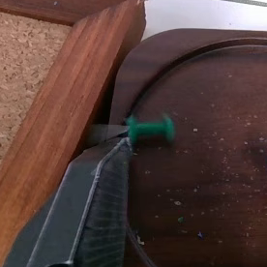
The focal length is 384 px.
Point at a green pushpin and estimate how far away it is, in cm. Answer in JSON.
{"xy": [151, 129], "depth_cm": 11.3}
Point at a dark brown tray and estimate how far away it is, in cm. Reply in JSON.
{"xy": [235, 228], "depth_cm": 10.2}
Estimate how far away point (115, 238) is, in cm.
8.5
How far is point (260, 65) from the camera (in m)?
0.127
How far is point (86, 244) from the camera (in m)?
0.064
